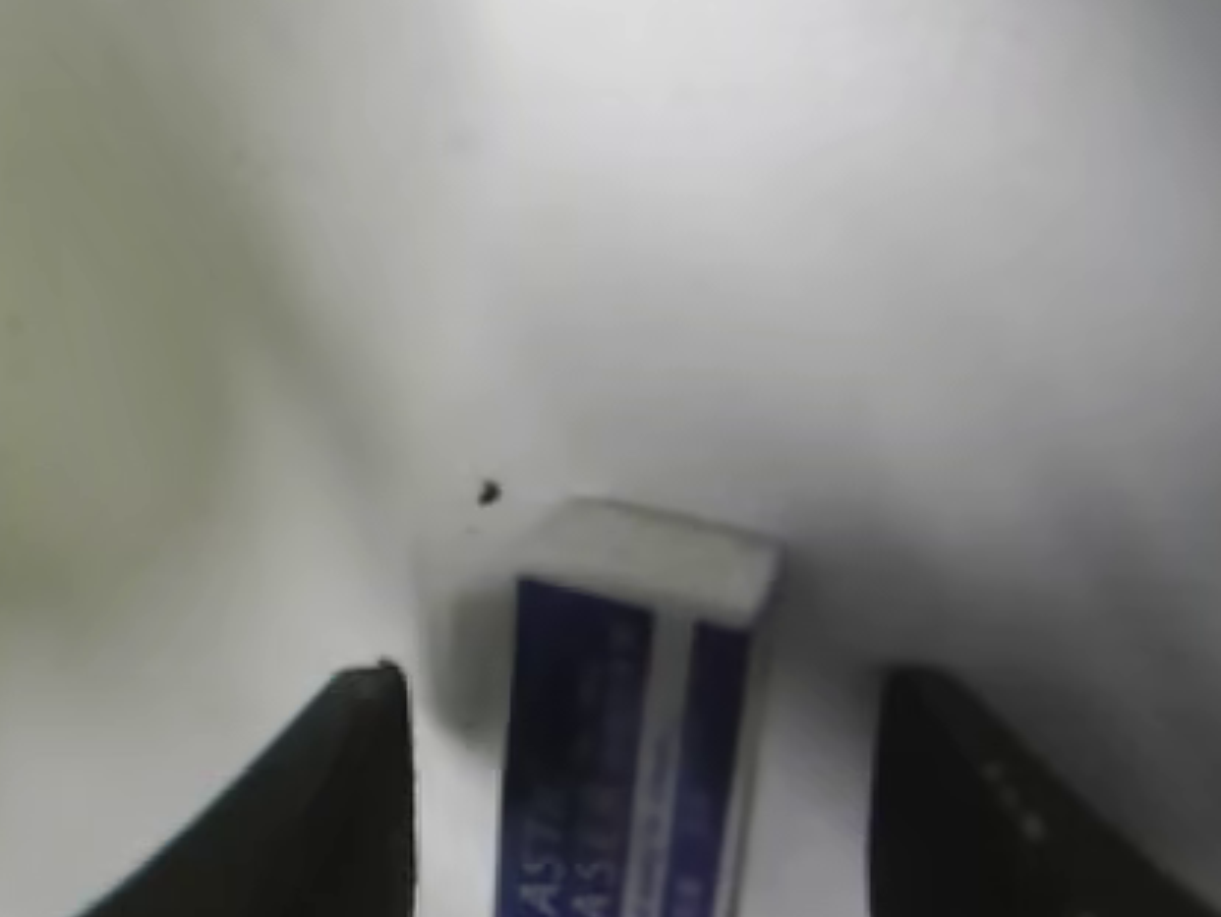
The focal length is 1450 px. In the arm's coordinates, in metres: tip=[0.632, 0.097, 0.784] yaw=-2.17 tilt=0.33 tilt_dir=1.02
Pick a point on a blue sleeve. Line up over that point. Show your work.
Blue sleeve: pixel (632, 824)
Going straight down, the gripper lands at: (642, 754)
Error right in the image ≈ -0.001 m
Error up in the image ≈ -0.008 m
Image right, in the arm's axes = (cos(yaw), sin(yaw)) = (cos(-2.17), sin(-2.17)) = (-0.564, -0.826)
Image up, in the arm's axes = (-sin(yaw), cos(yaw)) = (0.826, -0.564)
Move = error right × image right + error up × image up = -0.001 × (-0.564, -0.826) + (-0.008) × (0.826, -0.564) = (-0.006, 0.005) m
New position = tip + move = (0.632, 0.097) + (-0.006, 0.005) = (0.626, 0.102) m
Length of the move = √((-0.006)² + 0.005²) = 0.008 m
Lined up before the move (within 0.02 m)? 0.008 < 0.02, so yes
